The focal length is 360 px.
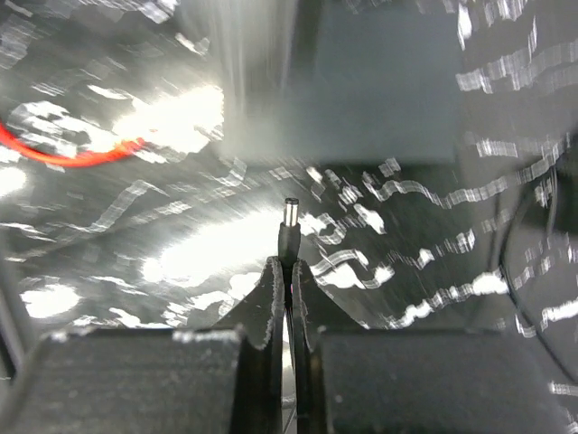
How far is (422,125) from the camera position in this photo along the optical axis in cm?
23.3

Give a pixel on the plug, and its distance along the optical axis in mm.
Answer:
[289,228], 135 mm

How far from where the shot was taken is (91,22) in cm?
26.3

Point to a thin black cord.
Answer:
[508, 237]

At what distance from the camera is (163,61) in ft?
0.861

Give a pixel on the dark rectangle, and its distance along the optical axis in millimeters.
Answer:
(371,89), 254 millimeters

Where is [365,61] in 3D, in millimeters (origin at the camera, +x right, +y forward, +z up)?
(52, 253, 114)

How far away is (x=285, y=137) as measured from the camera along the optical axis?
0.262 meters

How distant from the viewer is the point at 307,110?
25.9cm

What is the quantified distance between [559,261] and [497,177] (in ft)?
0.257

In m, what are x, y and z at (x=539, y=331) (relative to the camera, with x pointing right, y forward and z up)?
(0.186, 0.264, -0.083)

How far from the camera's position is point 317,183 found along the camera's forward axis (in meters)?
0.264

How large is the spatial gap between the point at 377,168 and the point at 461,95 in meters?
0.079

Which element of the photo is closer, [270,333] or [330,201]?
[270,333]

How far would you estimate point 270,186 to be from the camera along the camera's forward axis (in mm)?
266

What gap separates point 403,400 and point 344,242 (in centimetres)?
23.9

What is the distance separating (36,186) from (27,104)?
0.064m

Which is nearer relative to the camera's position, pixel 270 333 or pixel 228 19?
pixel 270 333

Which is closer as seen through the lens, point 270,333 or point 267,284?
point 270,333

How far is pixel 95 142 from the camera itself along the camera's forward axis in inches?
10.72
